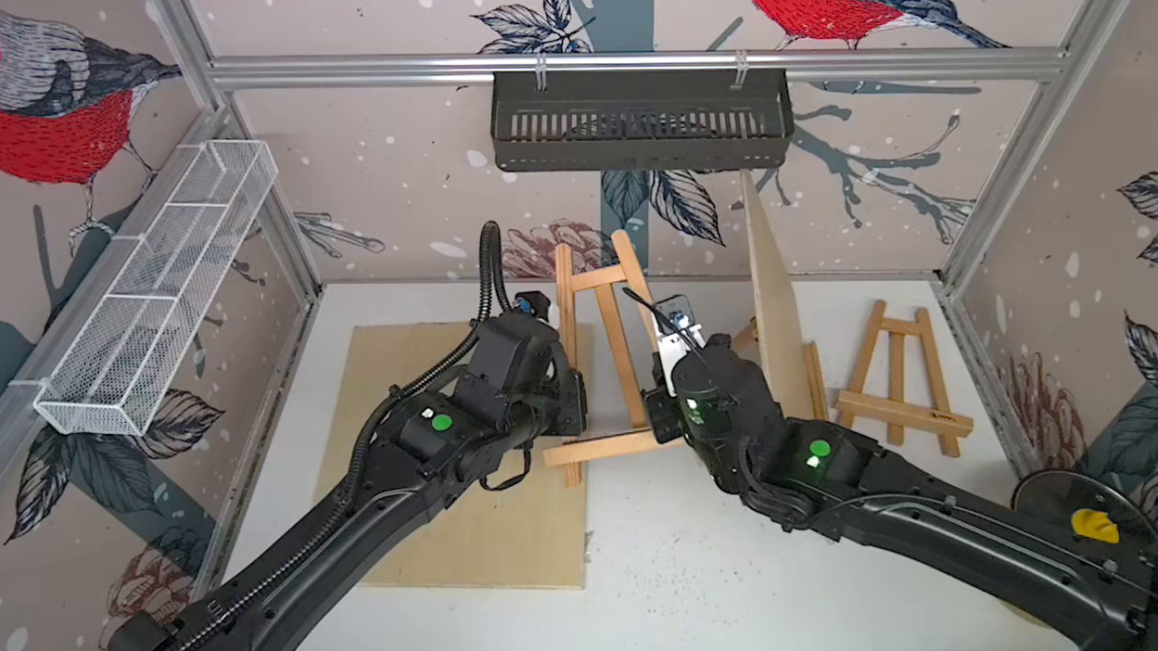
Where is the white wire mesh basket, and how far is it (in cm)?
(107, 383), 70.6 cm
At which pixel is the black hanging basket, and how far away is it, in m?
(553, 121), 1.078 m
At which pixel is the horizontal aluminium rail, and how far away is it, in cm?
(741, 71), 91.6 cm
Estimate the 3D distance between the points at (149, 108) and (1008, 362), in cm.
130.7
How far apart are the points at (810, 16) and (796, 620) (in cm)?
80.5
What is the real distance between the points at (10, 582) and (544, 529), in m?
0.562
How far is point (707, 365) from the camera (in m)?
0.541
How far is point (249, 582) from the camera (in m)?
0.435
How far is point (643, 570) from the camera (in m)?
0.894
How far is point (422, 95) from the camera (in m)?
1.005
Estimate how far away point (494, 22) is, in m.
0.928
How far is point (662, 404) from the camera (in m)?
0.647
